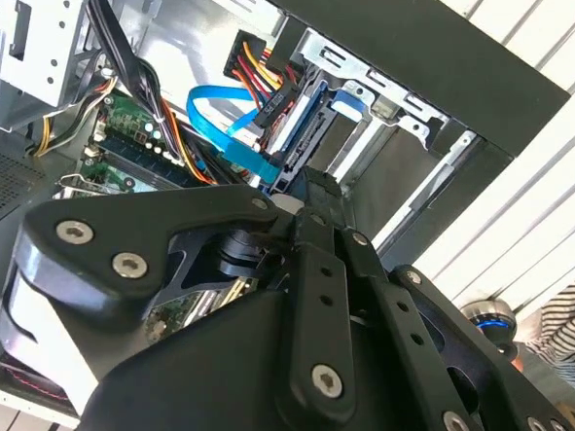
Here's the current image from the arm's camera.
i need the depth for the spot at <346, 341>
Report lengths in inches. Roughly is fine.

3 inches.

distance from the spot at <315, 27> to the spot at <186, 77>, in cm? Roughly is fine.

22 centimetres.

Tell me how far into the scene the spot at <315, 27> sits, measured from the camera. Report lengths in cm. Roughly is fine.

17 centimetres.

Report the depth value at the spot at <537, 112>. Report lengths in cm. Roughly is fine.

18 centimetres.

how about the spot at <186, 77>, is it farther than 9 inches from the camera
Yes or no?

Yes.

